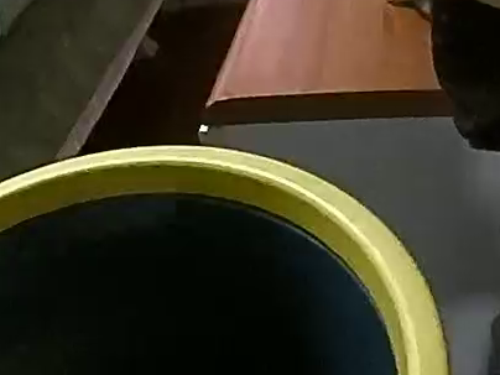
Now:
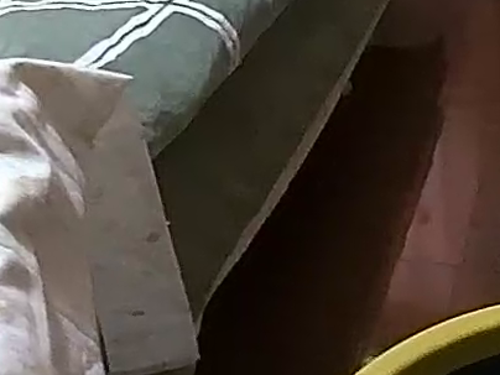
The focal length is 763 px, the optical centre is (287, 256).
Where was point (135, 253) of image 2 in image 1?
out of view
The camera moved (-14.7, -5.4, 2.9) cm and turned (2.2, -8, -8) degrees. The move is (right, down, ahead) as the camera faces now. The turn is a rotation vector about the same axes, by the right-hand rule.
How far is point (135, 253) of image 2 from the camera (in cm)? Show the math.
Same point in image 1: out of view, so can't triangulate
Estimated depth: about 52.8 cm
